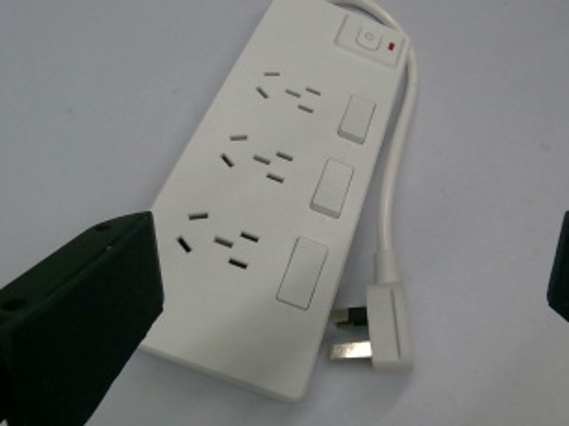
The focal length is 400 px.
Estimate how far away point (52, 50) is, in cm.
21.6
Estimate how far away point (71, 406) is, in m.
0.064
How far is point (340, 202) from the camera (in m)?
0.185
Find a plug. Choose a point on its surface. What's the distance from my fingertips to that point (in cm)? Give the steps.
Where the fingertips would meet: pixel (364, 229), depth ≈ 11.2 cm
Plug: pixel (386, 347), depth ≈ 15.6 cm
Forward = object depth - fingertip depth = 15.6 - 11.2 = 4.4 cm
Right of the fingertips ≈ 1.3 cm
Down from the fingertips ≈ 4.7 cm
Distance = √(forward² + right² + down²) = √(4.4² + 1.3² + 4.7²) = 6.6 cm
